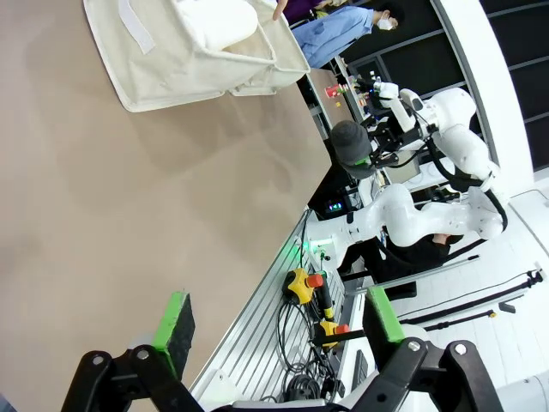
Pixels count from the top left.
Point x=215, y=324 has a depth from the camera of 39.5 cm.
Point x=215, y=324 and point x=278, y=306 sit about 44.6 cm from each other.
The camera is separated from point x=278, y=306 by 81.8 cm.
